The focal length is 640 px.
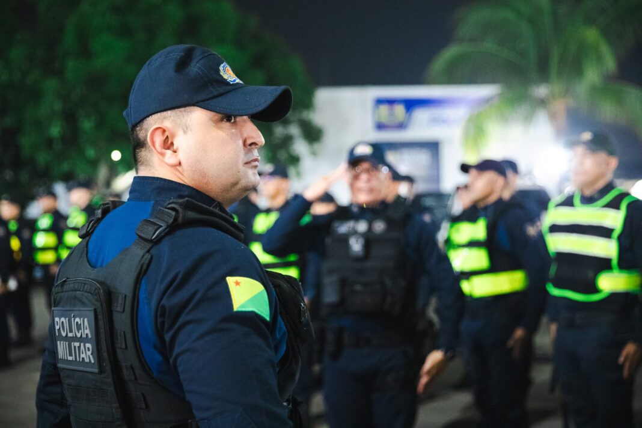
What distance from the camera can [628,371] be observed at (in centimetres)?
413

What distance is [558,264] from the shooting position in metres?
4.62

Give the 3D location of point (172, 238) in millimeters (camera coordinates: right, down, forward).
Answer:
(-312, 51, 1348)

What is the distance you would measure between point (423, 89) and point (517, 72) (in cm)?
575

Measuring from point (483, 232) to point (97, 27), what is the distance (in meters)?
14.3

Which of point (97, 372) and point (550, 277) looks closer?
point (97, 372)

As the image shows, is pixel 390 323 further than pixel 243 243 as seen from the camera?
Yes

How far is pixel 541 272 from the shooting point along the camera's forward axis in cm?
508

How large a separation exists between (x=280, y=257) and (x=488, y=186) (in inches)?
87.2

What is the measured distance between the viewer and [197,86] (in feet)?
4.82

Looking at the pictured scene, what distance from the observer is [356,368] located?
379 cm

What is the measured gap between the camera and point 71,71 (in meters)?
15.8

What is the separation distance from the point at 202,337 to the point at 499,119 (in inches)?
756

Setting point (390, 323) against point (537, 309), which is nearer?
point (390, 323)

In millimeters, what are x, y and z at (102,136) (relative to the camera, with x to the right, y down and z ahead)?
(-5513, -1949, 16125)

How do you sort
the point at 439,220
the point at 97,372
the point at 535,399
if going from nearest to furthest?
the point at 97,372 → the point at 535,399 → the point at 439,220

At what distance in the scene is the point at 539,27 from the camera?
1909 cm

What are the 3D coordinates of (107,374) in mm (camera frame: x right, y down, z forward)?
(-463, 348, 1389)

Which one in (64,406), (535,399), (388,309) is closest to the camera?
(64,406)

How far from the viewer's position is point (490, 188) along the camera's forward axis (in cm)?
548

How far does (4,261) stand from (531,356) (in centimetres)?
710

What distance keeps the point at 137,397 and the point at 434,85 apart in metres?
21.3

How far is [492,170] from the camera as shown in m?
5.55
